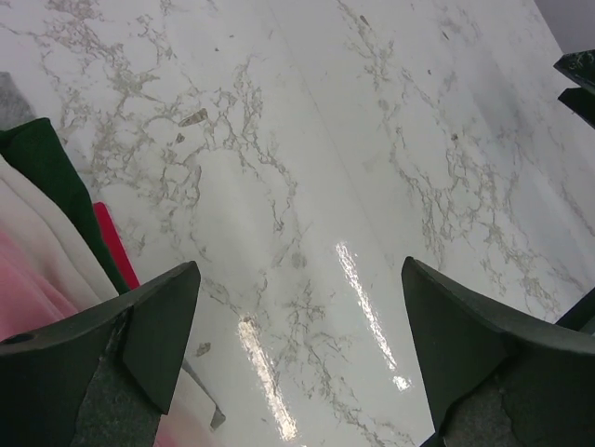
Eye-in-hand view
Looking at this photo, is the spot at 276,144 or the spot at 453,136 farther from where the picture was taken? The spot at 453,136.
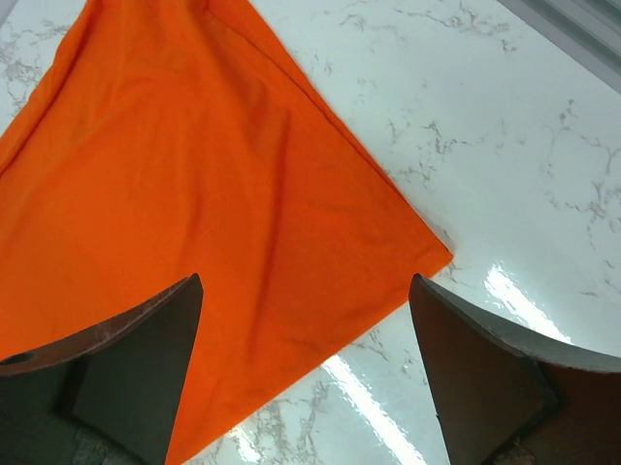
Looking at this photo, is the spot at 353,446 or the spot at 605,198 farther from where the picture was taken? The spot at 353,446.
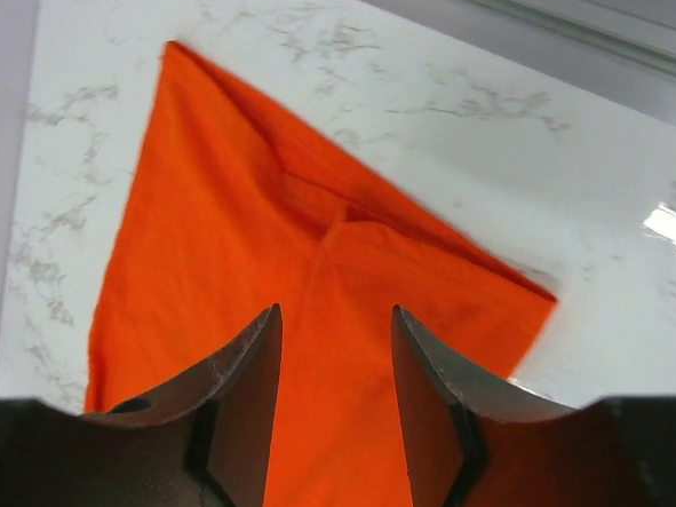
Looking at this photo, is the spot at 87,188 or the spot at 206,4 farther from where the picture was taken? The spot at 87,188.
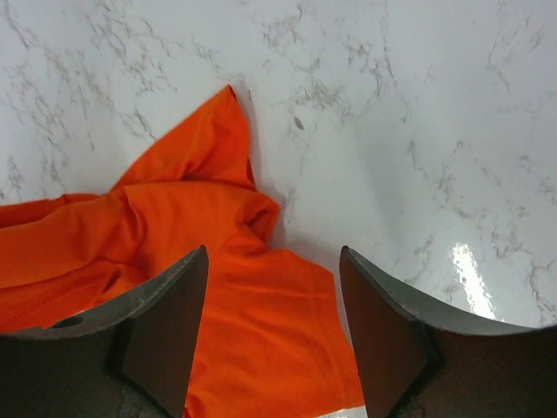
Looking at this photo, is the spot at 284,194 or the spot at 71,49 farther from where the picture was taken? The spot at 71,49.
